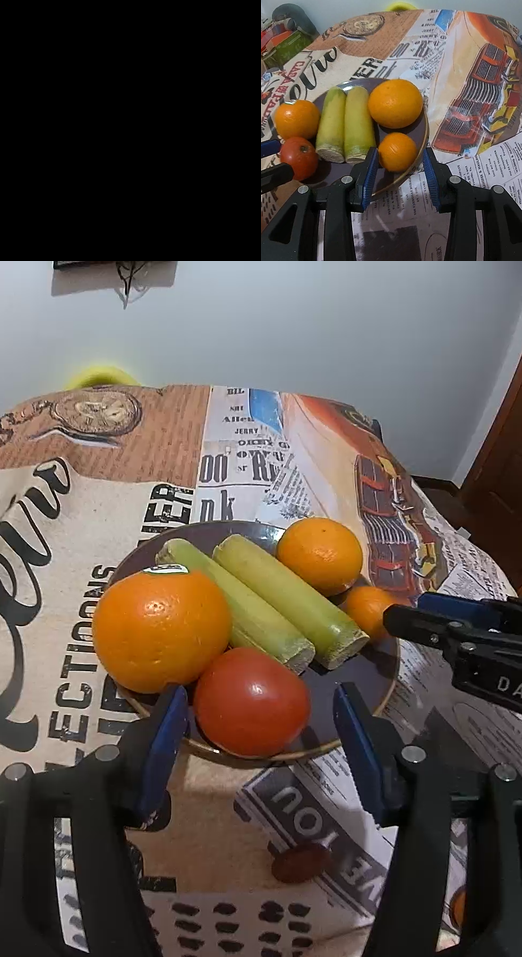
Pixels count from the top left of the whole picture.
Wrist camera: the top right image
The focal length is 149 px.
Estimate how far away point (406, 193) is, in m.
0.134
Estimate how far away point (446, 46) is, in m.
0.267
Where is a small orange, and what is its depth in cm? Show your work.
Pixel: (397, 151)
Edges: (385, 169), (408, 136)
Apparent size = sqrt((408 - 385)^2 + (169 - 136)^2) = 40 px
Physical size: about 3.7 cm
Distance = focal length * physical size / apparent size = 149 * 3.7 / 40 = 13.8 cm
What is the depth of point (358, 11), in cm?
100.9
